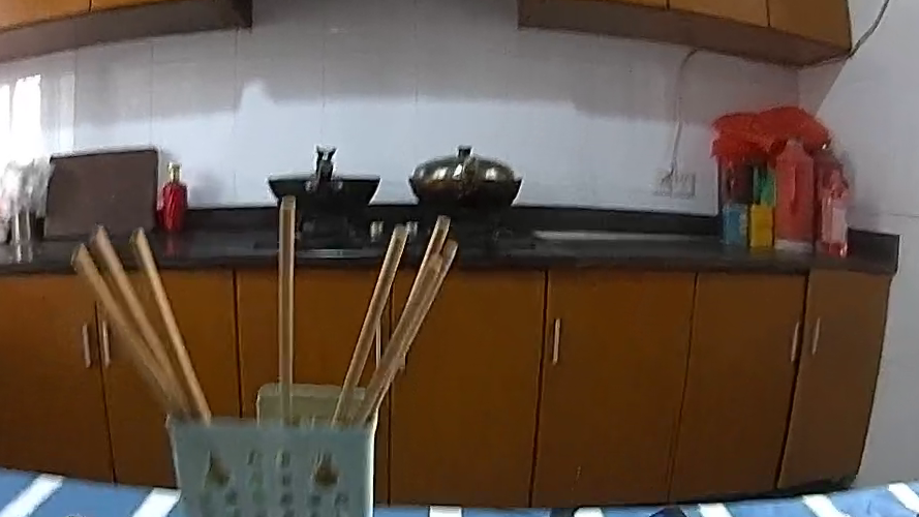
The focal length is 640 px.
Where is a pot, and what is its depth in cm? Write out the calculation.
Position in the image: (465, 179)
Edge pixels: (412, 174), (520, 179)
Apparent span = √((520 − 412)² + (179 − 174)²) = 108 px
Real span ≈ 28.9 cm
Depth = focal length × real span / apparent span = 640 × 28.9 / 108 = 171.3 cm
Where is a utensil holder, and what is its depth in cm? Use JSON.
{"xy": [275, 502], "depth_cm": 38.7}
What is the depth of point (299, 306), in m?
1.493
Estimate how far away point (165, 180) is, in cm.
196.1
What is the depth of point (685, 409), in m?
1.537
